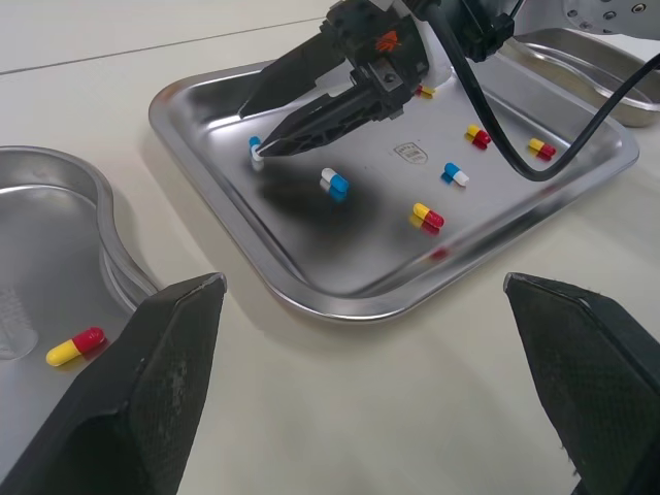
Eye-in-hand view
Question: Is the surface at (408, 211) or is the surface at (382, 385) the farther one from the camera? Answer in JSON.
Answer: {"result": "surface at (408, 211)"}

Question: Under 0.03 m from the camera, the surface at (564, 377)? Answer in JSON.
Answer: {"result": false}

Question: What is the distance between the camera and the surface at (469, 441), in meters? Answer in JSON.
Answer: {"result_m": 0.17}

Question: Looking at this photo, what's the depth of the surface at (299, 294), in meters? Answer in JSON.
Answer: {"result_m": 0.17}

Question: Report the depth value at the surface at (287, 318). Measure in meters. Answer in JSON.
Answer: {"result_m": 0.19}

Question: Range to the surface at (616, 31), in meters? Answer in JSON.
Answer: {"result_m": 0.21}

